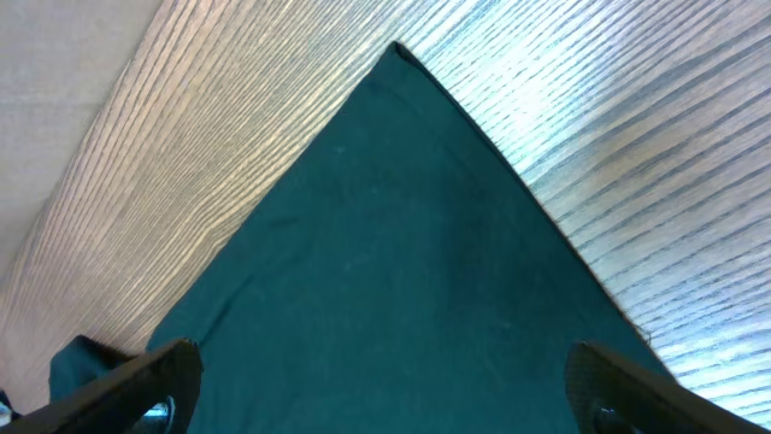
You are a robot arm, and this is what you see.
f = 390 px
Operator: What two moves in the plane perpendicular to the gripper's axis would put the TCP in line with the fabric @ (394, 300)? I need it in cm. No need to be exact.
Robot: 1 cm to the right and 9 cm down
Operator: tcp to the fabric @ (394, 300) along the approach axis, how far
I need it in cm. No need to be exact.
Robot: 15 cm
